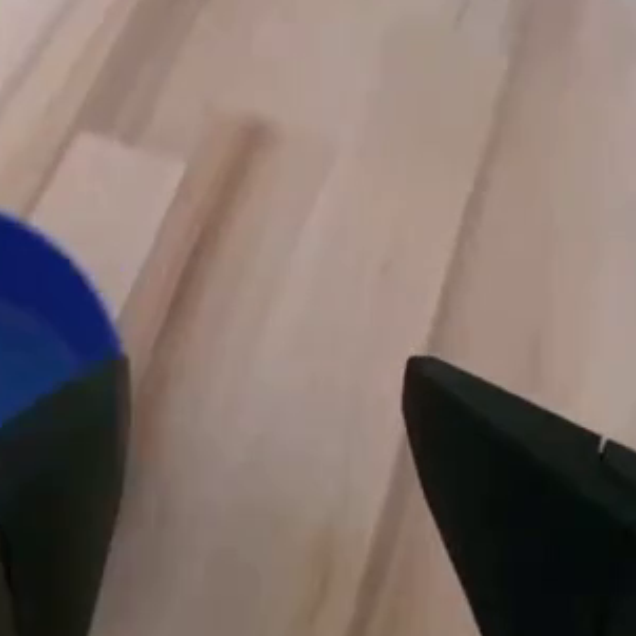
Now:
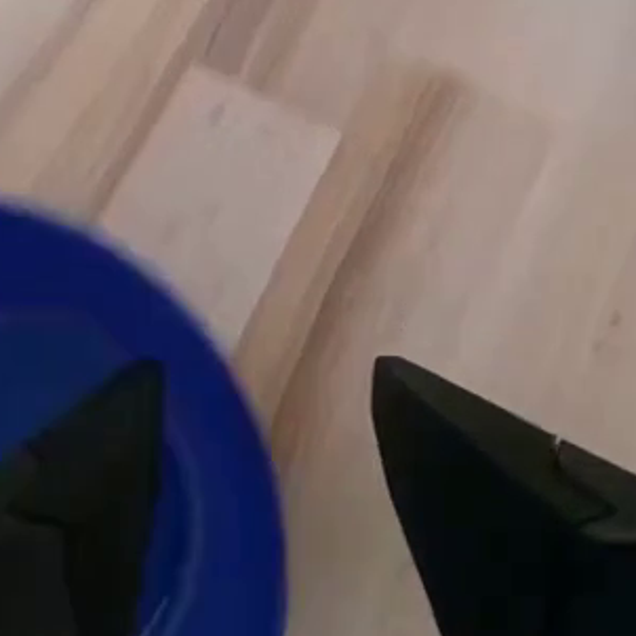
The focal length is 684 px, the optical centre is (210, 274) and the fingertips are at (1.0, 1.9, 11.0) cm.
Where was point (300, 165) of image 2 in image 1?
[158, 190]
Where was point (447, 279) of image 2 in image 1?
[266, 257]
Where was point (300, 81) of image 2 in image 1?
[156, 134]
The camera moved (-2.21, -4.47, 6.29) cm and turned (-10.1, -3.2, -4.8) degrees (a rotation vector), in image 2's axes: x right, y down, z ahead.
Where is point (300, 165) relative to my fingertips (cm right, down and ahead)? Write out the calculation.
Same point in image 1: (158, 190)
Lens distortion: small
Corrected for the turn = (158, 190) rotated by (10.1, 3.2, 4.8) degrees = (208, 61)
Parallax in y = 61 - 165 = -104 px
Pixels from centre = 61 - 274 = -213 px
Depth = (focal length * move down - pixels from centre * move ahead) / parallax = (684 * (-4.47) - (-213) * 6.29) / (-104) = (-3057.48 - (-1339.77)) / (-104) = -1717.71 / (-104) = 16.5 cm
Right of the camera = (x - centre x) * depth / focal length = (300 - 210) * 16.5 / 684 = 2.2 cm
Down from the camera = (y - centre y) * depth / focal length = (165 - 274) * 16.5 / 684 = -2.6 cm
Offset = (right, down, depth) - fingertips = (2.2, -2.6, 16.5) - (1.0, 1.9, 11.0) = (1.2, -4.5, 5.5) cm
Is that point where the fingertips would close? no
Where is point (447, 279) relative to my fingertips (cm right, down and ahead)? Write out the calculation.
Same point in image 1: (266, 257)
Lens distortion: small
Corrected for the turn = (266, 257) rotated by (10.1, 3.2, 4.8) degrees = (313, 141)
Parallax in y = 141 - 279 = -138 px
Pixels from centre = 141 - 274 = -133 px
Depth = (focal length * move down - pixels from centre * move ahead) / parallax = (684 * (-4.47) - (-133) * 6.29) / (-138) = (-3057.48 - (-836.57)) / (-138) = -2220.91 / (-138) = 16.1 cm
Right of the camera = (x - centre x) * depth / focal length = (447 - 210) * 16.1 / 684 = 5.6 cm
Down from the camera = (y - centre y) * depth / focal length = (279 - 274) * 16.1 / 684 = 0.1 cm
Offset = (right, down, depth) - fingertips = (5.6, 0.1, 16.1) - (1.0, 1.9, 11.0) = (4.6, -1.8, 5.1) cm
Is that point where the fingertips would close? no
